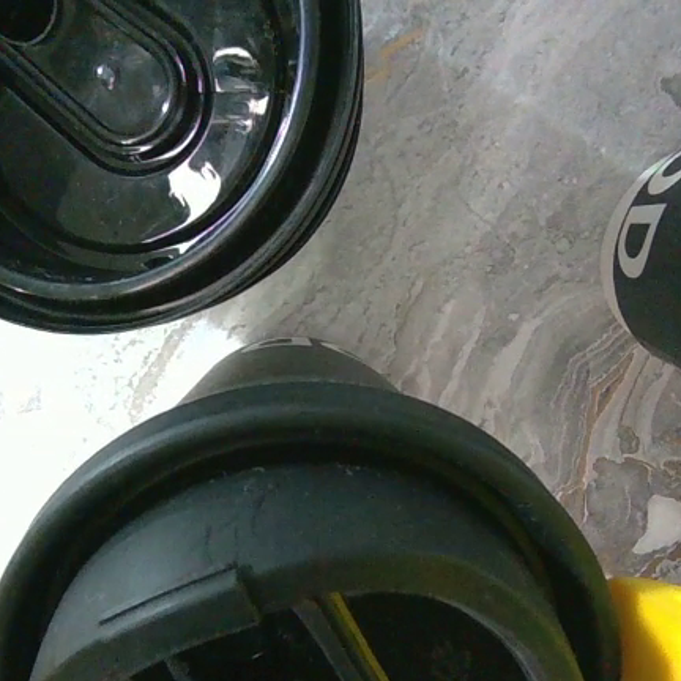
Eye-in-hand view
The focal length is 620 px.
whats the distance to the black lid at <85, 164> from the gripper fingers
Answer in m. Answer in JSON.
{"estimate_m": 0.088}
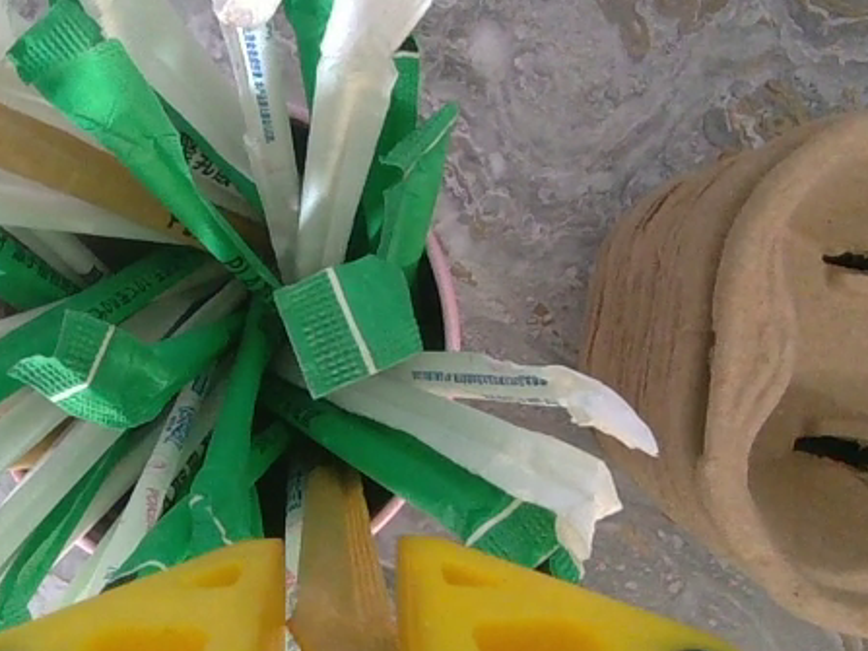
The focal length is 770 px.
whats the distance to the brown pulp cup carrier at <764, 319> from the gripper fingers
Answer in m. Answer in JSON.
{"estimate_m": 0.104}
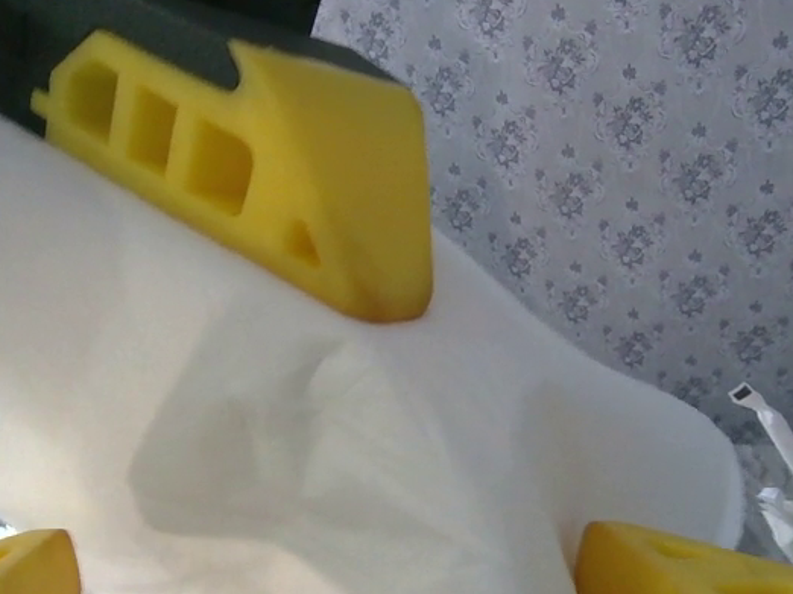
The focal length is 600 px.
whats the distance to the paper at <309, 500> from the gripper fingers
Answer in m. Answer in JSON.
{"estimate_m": 0.025}
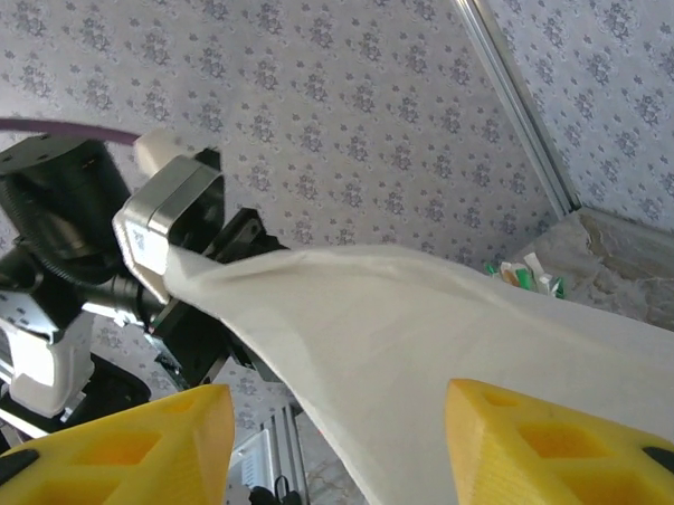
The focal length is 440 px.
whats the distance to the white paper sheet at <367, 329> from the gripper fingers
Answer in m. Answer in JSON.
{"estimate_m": 0.081}
